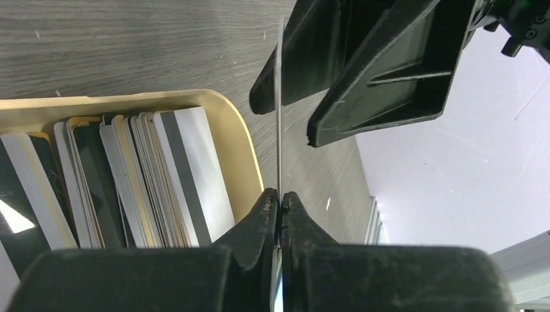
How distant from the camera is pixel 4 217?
114 mm

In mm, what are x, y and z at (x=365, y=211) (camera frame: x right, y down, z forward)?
(193, 118, 682)

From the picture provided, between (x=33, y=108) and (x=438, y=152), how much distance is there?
0.721 m

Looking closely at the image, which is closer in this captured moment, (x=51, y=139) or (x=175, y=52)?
(x=51, y=139)

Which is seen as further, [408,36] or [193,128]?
[193,128]

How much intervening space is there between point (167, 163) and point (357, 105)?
9.4 cm

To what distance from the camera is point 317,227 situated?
0.096 meters

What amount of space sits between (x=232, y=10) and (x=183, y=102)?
0.572ft

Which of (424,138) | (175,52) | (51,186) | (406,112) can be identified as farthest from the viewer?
(424,138)

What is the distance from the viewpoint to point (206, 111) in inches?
7.87

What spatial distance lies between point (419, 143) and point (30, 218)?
2.296 ft

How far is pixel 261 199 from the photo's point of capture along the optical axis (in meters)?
0.126

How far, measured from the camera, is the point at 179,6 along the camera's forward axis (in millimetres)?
244

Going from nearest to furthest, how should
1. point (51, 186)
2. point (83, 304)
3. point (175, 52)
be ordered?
point (83, 304) → point (51, 186) → point (175, 52)

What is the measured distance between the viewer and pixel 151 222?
161 millimetres

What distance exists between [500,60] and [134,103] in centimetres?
66.0

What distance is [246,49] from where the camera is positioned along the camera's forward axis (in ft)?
1.072

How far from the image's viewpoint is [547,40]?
0.201 m

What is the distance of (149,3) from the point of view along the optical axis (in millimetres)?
216

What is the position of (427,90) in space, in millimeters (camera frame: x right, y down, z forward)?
(79, -34, 165)

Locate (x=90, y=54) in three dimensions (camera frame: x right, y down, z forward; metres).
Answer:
(-0.097, -0.053, 0.171)

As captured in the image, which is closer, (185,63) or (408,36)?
(408,36)

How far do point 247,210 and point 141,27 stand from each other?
0.448 ft
